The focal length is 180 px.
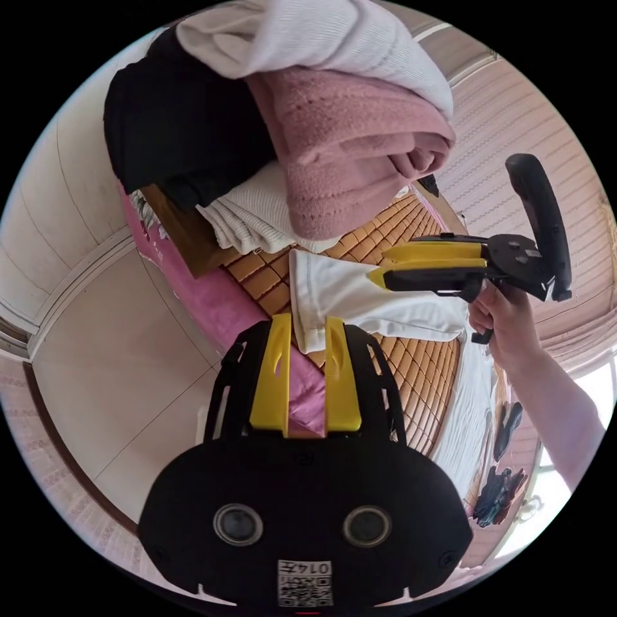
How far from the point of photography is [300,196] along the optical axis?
0.07m

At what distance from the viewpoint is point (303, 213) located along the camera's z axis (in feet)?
0.25
